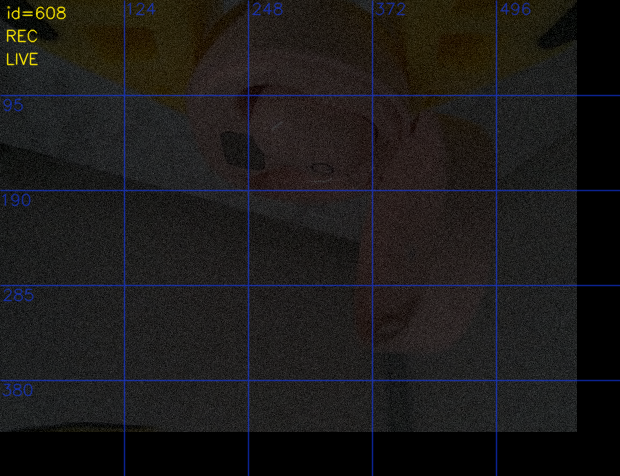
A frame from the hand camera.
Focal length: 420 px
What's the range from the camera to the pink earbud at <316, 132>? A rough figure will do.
Approx. 7 cm.
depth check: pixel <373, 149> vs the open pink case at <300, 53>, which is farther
Pixel <373, 149>.
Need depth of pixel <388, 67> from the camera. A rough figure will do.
Approx. 6 cm.
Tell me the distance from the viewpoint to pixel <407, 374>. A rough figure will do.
Approx. 76 cm.
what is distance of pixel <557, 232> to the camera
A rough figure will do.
Approx. 55 cm.
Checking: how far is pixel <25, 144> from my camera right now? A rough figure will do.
Approx. 62 cm.
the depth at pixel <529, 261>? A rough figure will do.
Approx. 57 cm.
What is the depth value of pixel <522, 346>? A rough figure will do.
Approx. 55 cm.
